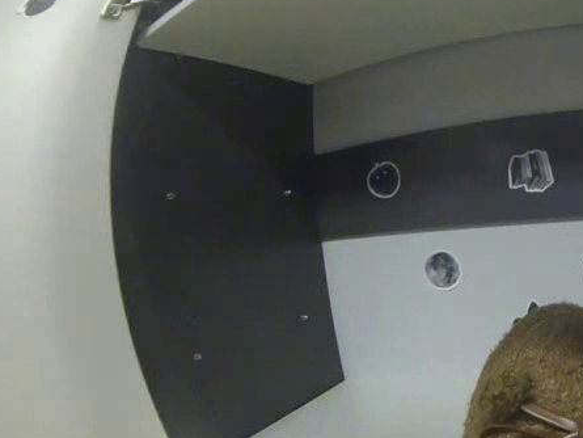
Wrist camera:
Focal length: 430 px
Which is farther out, the spot at (275, 21) or the spot at (294, 234)?
Options: the spot at (275, 21) | the spot at (294, 234)
the spot at (294, 234)
what is distance of the spot at (163, 314) to the camera
Options: 21.5 centimeters | 35.5 centimeters | 96.5 centimeters | 58.5 centimeters
35.5 centimeters
Which is farther from the spot the photo was taken from, the spot at (393, 186) or the spot at (498, 146)?
Options: the spot at (498, 146) | the spot at (393, 186)
the spot at (393, 186)
I want to know how far the spot at (155, 150) is from the camera.
Options: 37.6 centimeters | 76.0 centimeters
37.6 centimeters
How far is the spot at (498, 146) away from the spot at (275, 21)?
Options: 64.3 centimeters | 26.9 centimeters | 41.6 centimeters | 99.4 centimeters
26.9 centimeters
Estimate the distance between the camera and the spot at (307, 84).
Options: 11.9 centimeters | 54.1 centimeters | 25.4 centimeters | 115.4 centimeters
54.1 centimeters
